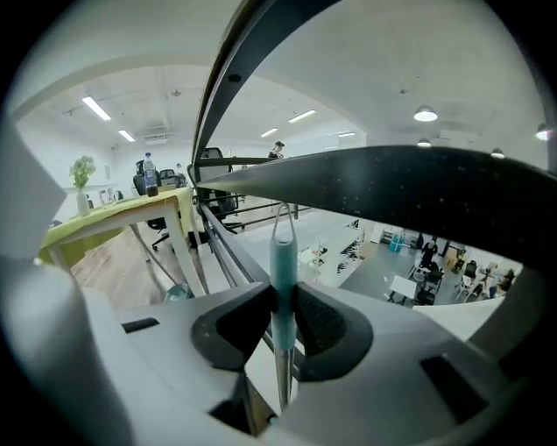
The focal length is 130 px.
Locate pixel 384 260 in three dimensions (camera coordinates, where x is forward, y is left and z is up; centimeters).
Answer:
(437.7, -431.4, -157.2)

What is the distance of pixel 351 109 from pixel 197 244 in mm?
3762

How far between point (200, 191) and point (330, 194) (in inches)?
51.34

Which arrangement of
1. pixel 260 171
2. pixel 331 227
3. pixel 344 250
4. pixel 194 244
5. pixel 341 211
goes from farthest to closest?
pixel 344 250 → pixel 331 227 → pixel 194 244 → pixel 260 171 → pixel 341 211

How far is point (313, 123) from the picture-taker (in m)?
4.286

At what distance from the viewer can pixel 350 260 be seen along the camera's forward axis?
12.583 feet

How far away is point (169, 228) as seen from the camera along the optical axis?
17.99 inches

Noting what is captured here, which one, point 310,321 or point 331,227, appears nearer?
point 310,321

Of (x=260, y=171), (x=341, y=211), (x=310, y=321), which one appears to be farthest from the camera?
(x=260, y=171)

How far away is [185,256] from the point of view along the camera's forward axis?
517 millimetres

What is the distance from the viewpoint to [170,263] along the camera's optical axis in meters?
1.225

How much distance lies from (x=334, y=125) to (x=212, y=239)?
17.393 ft

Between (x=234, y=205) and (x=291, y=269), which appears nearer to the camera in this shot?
(x=291, y=269)

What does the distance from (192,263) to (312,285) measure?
25.10 inches

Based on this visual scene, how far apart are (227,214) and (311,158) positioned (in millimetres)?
1590

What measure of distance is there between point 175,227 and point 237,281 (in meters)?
0.335

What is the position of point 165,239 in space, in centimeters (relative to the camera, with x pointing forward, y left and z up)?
(159.6, 165.7, -25.2)

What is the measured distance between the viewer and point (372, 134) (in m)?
3.014

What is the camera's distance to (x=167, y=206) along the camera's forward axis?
42.6 centimetres

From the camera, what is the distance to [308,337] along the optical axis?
3.12 inches

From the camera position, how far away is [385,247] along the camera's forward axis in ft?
16.792

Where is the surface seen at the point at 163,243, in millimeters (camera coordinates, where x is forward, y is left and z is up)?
(1633, 1737, -313)
